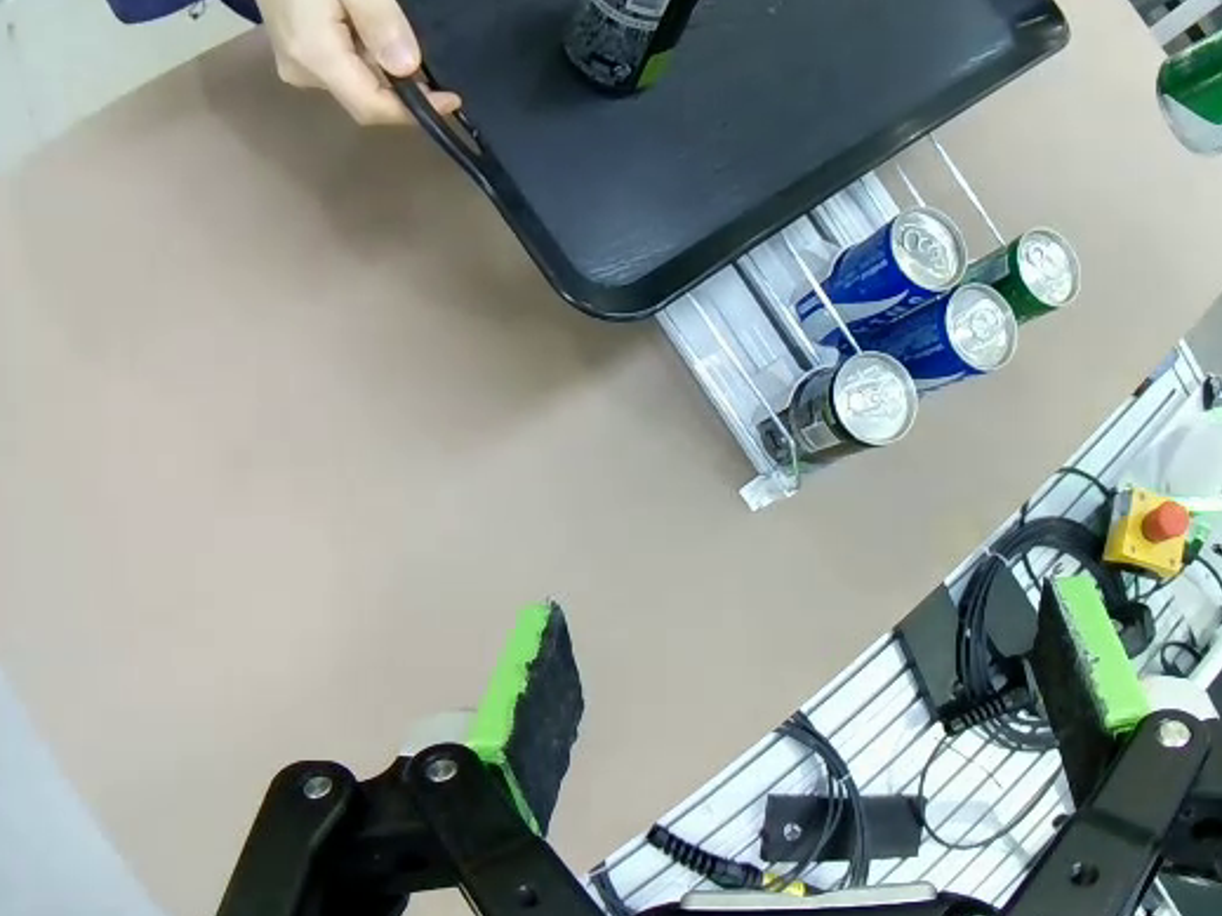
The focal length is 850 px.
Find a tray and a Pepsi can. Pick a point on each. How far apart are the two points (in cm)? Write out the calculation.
Tray: pixel (853, 24), depth: about 52.6 cm
Pepsi can: pixel (907, 264), depth: about 46.9 cm
Gap in the image plane: about 17.0 cm
Depth gap = 52.6 - 46.9 = 5.7 cm
Total distance = sqrt(gap in the image plane^2 + depth gap^2) = sqrt(17.0^2 + 5.7^2) = 17.9 cm
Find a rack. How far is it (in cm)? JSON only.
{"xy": [738, 335], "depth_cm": 57.2}
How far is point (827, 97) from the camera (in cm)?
50.9
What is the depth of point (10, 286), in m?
0.405
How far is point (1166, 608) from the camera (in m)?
0.840
